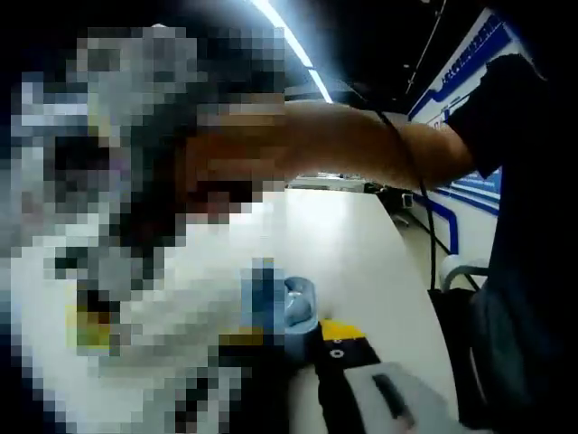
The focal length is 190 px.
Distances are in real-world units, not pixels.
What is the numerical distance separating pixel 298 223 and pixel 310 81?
13.393ft

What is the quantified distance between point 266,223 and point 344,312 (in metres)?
0.25

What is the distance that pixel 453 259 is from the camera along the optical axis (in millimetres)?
350

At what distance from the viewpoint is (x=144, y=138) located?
0.06 metres

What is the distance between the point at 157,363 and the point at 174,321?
0.04m

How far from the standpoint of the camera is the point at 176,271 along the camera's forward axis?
0.588ft

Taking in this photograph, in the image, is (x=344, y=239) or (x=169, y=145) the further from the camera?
(x=344, y=239)

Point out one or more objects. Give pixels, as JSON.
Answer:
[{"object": "light blue earbud case", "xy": [287, 306]}]

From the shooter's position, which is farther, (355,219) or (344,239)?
(355,219)

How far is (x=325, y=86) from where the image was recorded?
300.3 centimetres

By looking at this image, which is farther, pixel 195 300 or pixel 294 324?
pixel 195 300

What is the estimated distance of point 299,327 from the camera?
0.323 ft

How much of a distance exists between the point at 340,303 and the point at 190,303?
125 mm

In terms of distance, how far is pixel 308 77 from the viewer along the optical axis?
2957mm

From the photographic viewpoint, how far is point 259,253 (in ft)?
0.77

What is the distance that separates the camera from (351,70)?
2514mm

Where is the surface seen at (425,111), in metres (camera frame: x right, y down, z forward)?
(2.291, -2.015, 2.266)

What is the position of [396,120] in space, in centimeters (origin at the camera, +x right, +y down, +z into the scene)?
(243.4, -253.0, 353.0)
